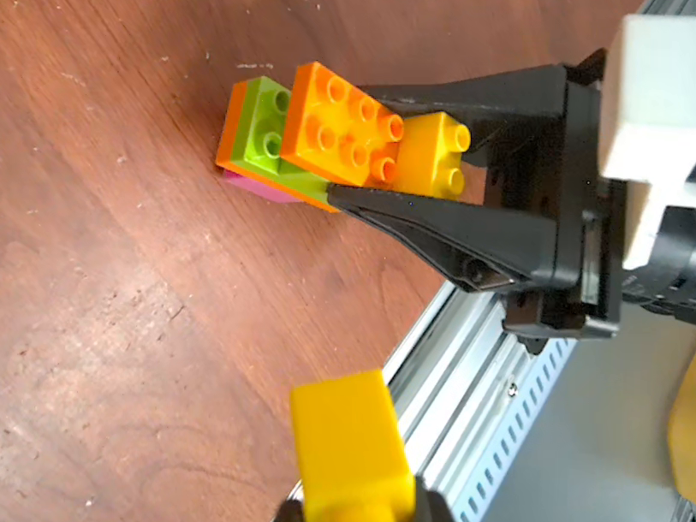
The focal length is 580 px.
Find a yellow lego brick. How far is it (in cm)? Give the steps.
Location: (345, 424)
Edges: (304, 517), (415, 492)
Size in the image = √((415 - 304)² + (517 - 492)²) = 114 px
True size ≈ 1.5 cm
Depth = focal length · true size / size in the image = 580 · 1.5 / 114 = 7.6 cm
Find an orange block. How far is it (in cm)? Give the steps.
Location: (345, 133)
Edges: (327, 179), (357, 89)
Size in the image = √((357 - 327)² + (179 - 89)²) = 95 px
True size ≈ 3.2 cm
Depth = focal length · true size / size in the image = 580 · 3.2 / 95 = 19.5 cm
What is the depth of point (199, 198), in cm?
24.4
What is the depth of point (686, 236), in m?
0.212
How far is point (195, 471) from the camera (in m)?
0.258
